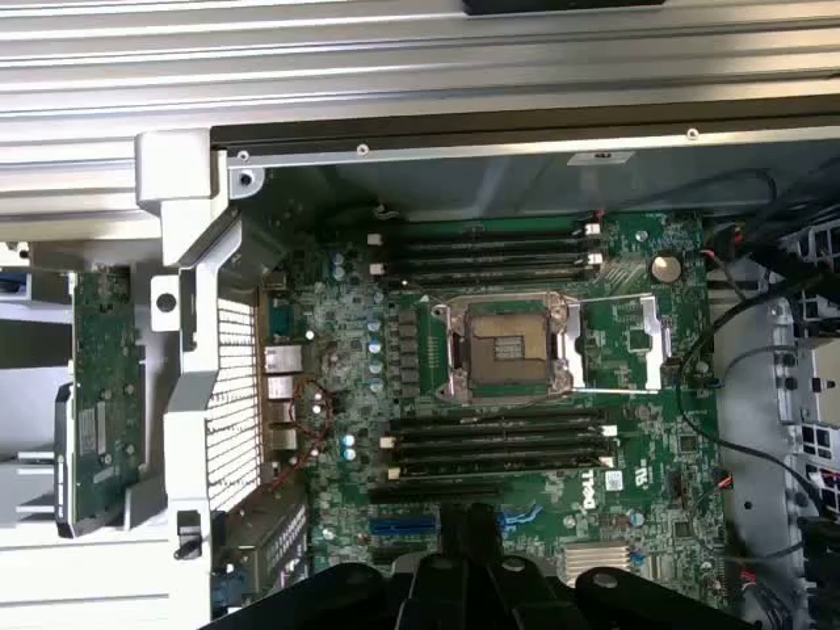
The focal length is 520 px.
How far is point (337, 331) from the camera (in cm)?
36.2
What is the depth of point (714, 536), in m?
0.352
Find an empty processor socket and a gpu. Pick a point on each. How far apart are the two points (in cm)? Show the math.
Empty processor socket: pixel (507, 347), depth ~ 35.9 cm
Gpu: pixel (105, 381), depth ~ 32.0 cm
Offset across the image ~ 25.8 cm
Depth offset = 35.9 - 32.0 = 3.9 cm
Straight-line distance = sqrt(offset across the image**2 + depth offset**2) = sqrt(25.8**2 + 3.9**2) = 26.1 cm
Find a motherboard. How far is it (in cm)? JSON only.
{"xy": [526, 263], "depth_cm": 36.1}
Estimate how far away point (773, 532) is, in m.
0.365
